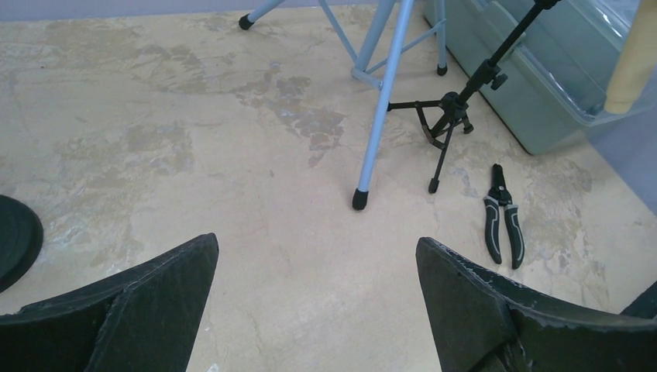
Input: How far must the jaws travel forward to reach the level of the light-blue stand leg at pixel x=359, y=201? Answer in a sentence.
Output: Along the gripper's pointing direction, the light-blue stand leg at pixel x=359, y=201 lies ahead of the fingertips by 7.7in.
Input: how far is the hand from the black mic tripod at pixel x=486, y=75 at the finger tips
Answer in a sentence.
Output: The gap from the gripper tips to the black mic tripod at pixel x=486, y=75 is around 14.6in.
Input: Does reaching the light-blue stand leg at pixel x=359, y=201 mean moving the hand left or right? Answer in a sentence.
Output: For alignment with the light-blue stand leg at pixel x=359, y=201, the direction of travel is right.
